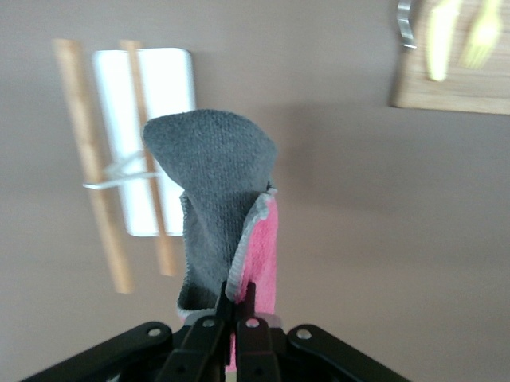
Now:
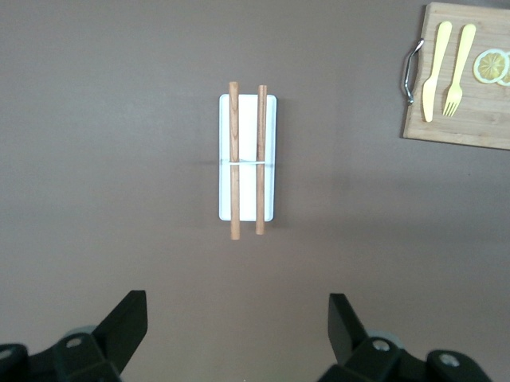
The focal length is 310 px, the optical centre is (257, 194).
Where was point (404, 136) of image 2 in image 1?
[395, 104]
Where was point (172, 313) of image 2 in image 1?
[94, 342]
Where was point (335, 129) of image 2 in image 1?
[287, 97]
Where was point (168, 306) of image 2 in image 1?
[87, 335]
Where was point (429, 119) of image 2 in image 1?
[437, 76]
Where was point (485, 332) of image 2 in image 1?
[489, 351]
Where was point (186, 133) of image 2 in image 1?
[57, 115]
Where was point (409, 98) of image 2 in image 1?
[407, 39]
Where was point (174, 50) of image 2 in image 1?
out of view
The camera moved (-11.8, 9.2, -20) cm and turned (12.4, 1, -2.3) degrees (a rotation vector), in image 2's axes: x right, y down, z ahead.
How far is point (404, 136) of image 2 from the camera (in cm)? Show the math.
In image 1: (395, 104)
Lens distortion: small
Corrected for the turn = (395, 104) rotated by (-12.4, -1, 2.3) degrees = (386, 179)
Parallax in y = 179 - 136 = 43 px
Pixels from centre = 179 - 194 = -15 px
Depth = (focal length * move down - pixels from centre * move ahead) / parallax = (310 * 9.2 - (-15) * (-20)) / 43 = (2852 - 300) / 43 = 2552 / 43 = 59.3 cm
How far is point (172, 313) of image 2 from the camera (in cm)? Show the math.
In image 1: (94, 342)
Lens distortion: small
Corrected for the turn = (94, 342) rotated by (-12.4, -1, 2.3) degrees = (55, 429)
Parallax in x = 55 - 172 = -117 px
Pixels from centre = 55 - 257 = -202 px
Depth = (focal length * move right - pixels from centre * move ahead) / parallax = (310 * (-11.8) - (-202) * (-20)) / (-117) = (-3658 - 4040) / (-117) = -7698 / (-117) = 65.8 cm
